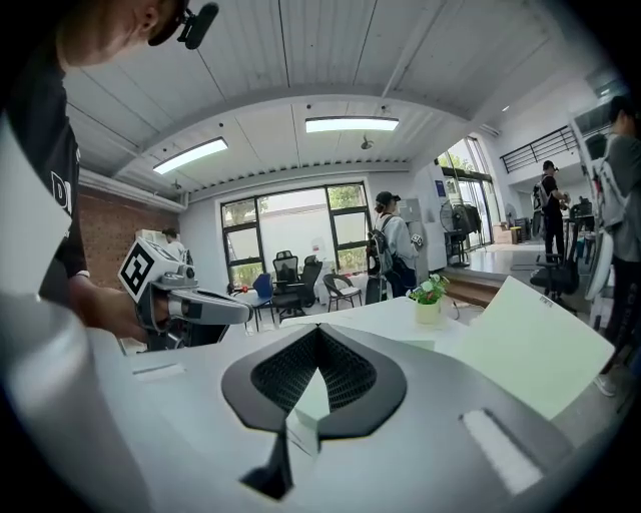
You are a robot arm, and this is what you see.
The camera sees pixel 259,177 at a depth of 298 cm.
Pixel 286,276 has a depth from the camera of 296 cm.
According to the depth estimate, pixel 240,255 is 333 cm from the camera.
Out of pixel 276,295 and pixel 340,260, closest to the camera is pixel 276,295.
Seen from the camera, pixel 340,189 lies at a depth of 344 cm.
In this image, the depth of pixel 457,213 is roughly 290 cm.
